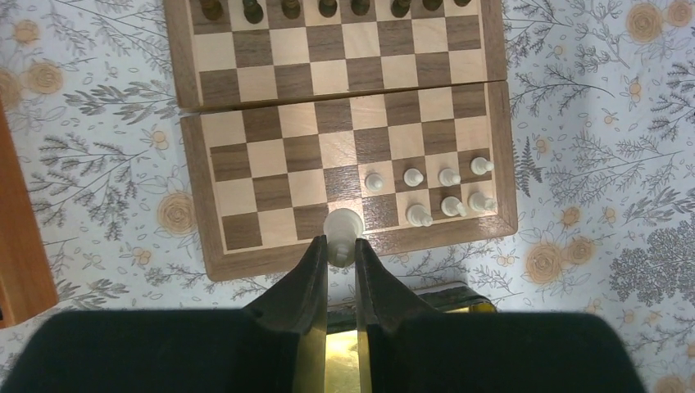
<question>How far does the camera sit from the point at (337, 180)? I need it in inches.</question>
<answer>Roughly 12.2 in from the viewpoint.</answer>
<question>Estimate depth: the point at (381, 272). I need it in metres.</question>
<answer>About 0.102 m from the camera.</answer>
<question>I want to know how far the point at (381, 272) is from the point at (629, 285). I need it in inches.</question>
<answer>Somewhere around 16.2 in.</answer>
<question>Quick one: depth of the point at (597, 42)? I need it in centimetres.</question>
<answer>35.3 cm, roughly.</answer>
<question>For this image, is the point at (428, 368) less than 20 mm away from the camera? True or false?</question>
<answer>False</answer>
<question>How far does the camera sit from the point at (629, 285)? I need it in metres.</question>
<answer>It's about 0.380 m away.</answer>
